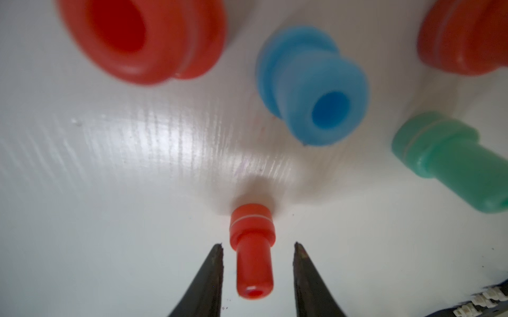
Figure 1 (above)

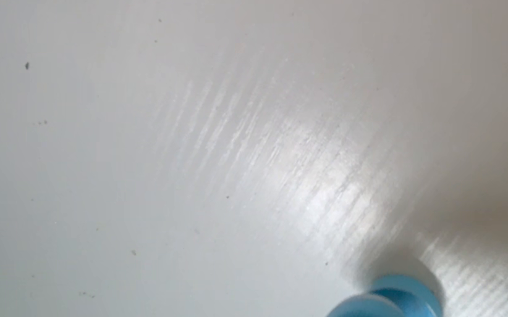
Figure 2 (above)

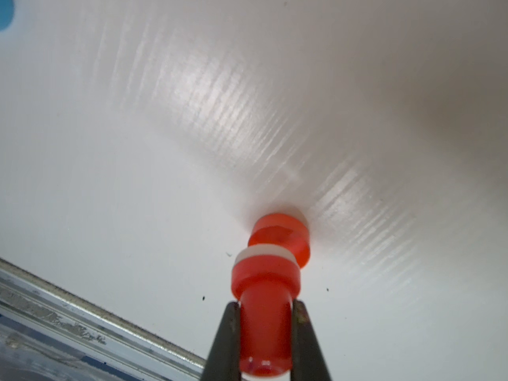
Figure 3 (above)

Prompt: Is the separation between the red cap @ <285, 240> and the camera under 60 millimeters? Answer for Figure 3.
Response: no

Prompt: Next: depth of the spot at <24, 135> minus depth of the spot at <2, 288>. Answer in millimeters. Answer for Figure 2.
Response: -28

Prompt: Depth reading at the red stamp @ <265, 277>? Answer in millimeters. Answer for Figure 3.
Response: 92

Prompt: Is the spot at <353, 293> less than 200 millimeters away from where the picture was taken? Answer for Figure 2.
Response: yes

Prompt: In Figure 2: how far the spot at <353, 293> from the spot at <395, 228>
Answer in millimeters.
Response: 25

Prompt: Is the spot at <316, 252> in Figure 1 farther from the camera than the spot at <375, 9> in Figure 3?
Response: yes

